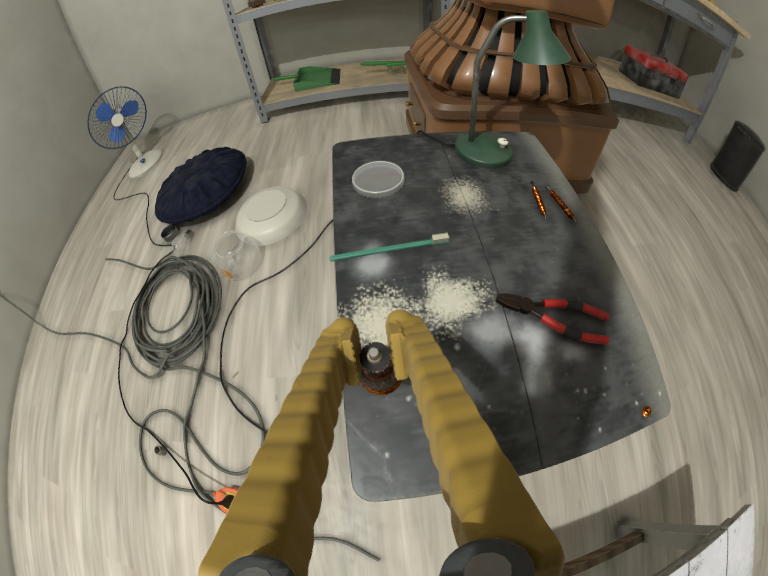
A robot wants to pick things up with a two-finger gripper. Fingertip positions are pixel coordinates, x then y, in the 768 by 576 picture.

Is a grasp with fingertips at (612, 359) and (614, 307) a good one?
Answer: No

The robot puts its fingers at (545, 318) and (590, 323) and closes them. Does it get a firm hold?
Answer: No

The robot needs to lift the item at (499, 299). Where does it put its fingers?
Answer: [[552, 338], [554, 294]]

